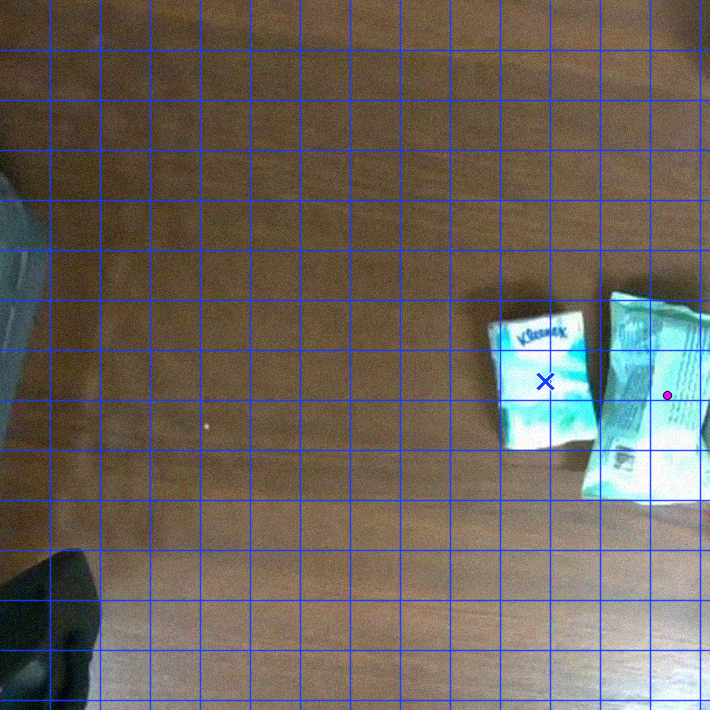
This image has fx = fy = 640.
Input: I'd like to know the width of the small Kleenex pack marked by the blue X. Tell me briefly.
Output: Maybe 5.3 cm.
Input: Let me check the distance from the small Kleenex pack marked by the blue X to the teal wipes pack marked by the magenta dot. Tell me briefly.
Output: 6.8 cm
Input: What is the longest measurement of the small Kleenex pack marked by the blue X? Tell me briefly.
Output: 7.5 cm, roughly.
